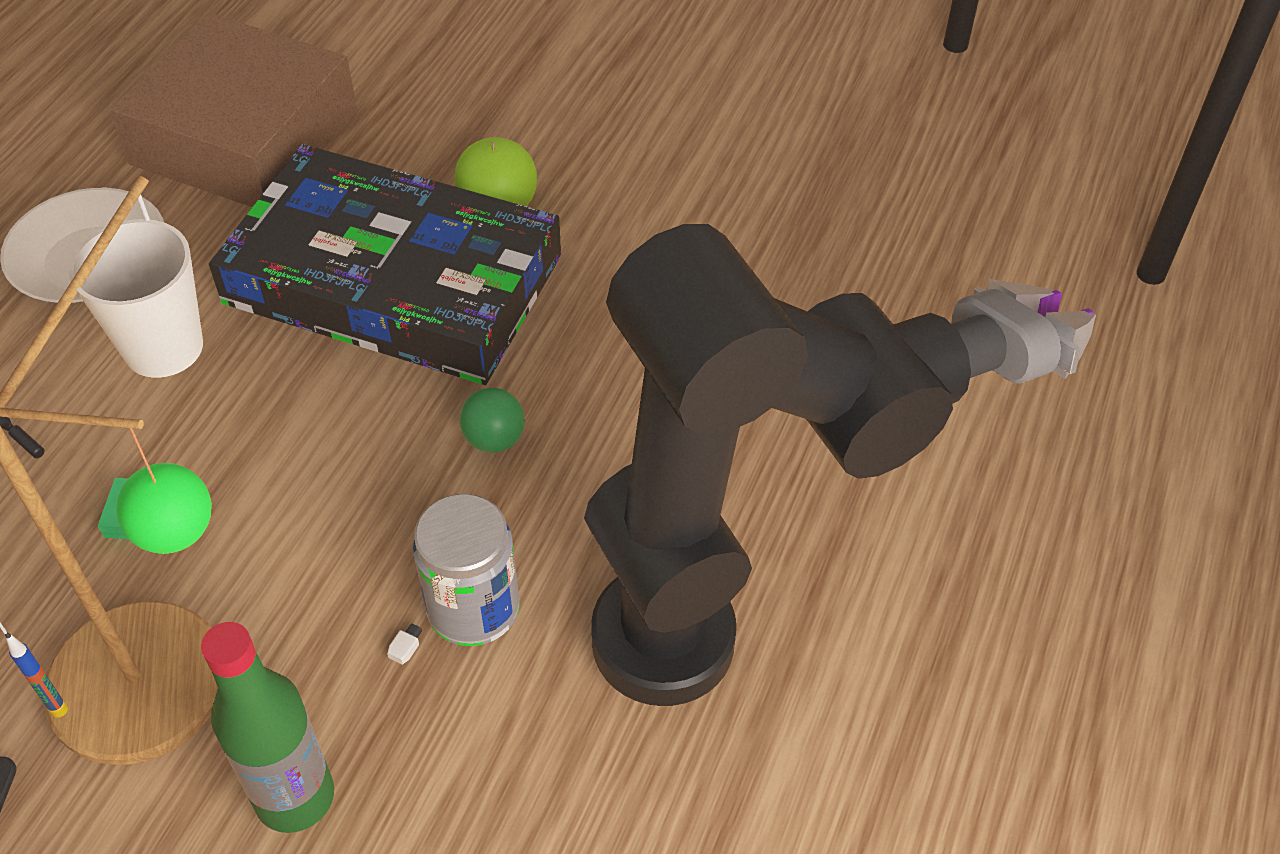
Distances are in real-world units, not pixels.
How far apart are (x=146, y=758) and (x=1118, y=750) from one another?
738 mm

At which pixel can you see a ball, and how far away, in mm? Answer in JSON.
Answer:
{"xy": [163, 508], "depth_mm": 881}

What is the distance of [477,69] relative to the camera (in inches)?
62.79

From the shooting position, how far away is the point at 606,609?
1.140 m

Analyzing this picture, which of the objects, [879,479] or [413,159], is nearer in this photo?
[879,479]

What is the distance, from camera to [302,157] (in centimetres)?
142.4

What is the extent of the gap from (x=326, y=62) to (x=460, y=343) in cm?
39.5

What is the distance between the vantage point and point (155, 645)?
1.142 m

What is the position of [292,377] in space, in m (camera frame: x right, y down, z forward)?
(-0.318, -0.045, 1.327)

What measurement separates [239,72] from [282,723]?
0.781 meters

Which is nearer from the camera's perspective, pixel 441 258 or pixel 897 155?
pixel 441 258

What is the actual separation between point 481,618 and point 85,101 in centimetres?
81.4

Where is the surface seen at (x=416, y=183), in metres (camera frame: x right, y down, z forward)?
(-0.216, -0.236, 1.403)

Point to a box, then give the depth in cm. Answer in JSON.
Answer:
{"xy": [389, 262], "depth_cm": 133.8}

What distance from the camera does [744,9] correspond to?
5.455 feet

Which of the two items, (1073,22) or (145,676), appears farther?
(1073,22)

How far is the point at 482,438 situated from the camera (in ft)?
4.068

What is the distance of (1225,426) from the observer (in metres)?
1.299

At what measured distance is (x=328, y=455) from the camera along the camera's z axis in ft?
4.178
